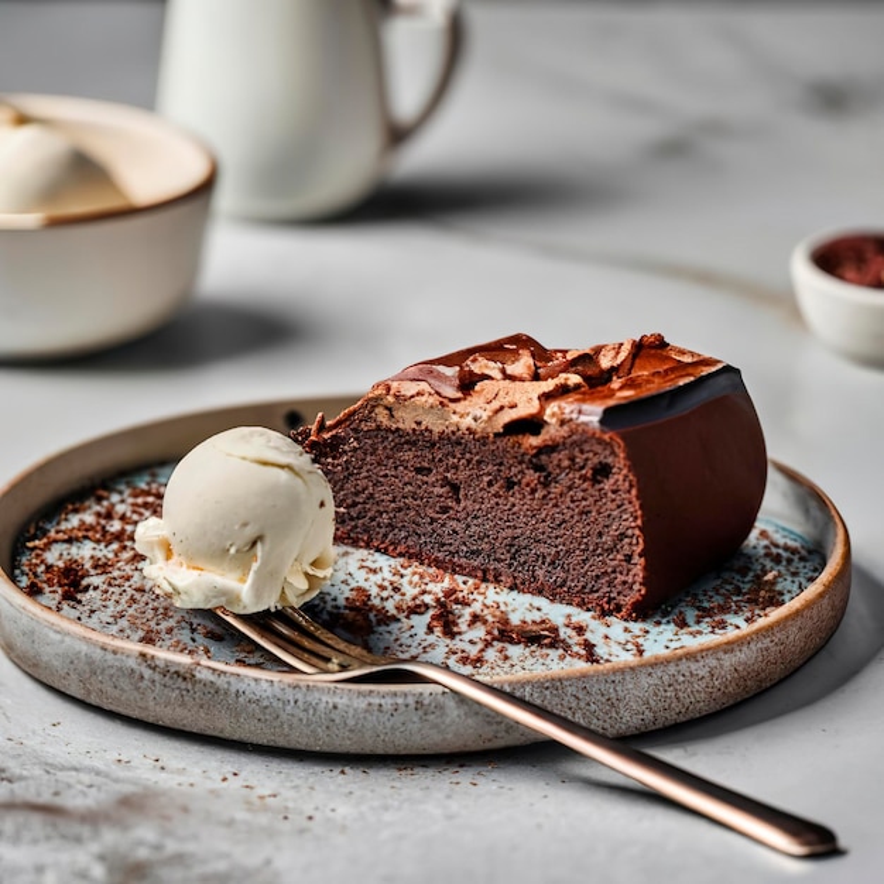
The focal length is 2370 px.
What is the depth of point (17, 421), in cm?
75.6
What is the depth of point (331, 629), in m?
0.588
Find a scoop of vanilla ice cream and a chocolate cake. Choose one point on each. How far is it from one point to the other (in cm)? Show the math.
Scoop of vanilla ice cream: at (242, 526), depth: about 57.9 cm
Chocolate cake: at (554, 466), depth: about 60.0 cm
Offset in the image plane: about 7.8 cm
Depth offset = 60.0 - 57.9 = 2.1 cm
Straight-line distance = sqrt(offset in the image plane^2 + depth offset^2) = sqrt(7.8^2 + 2.1^2) = 8.1 cm
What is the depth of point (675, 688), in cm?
54.8
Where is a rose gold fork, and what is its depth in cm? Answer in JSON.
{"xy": [564, 730], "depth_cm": 51.6}
